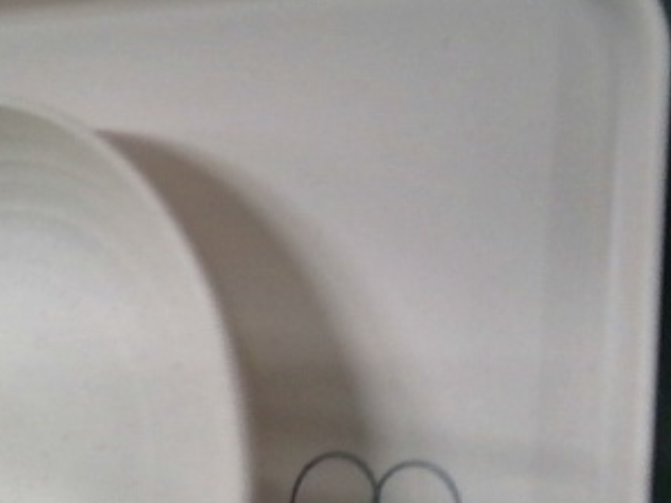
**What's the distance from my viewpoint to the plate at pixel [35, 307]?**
approximately 9.3 inches

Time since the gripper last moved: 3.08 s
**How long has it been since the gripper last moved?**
3.08 seconds

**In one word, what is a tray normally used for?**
Carrying

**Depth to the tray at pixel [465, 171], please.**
approximately 7.9 inches

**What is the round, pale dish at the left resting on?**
The round dish is resting on a pale tray with a raised rim.

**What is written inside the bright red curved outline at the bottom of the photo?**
The curved outline at the bottom is dark, not bright red, and no writing can be seen inside it.

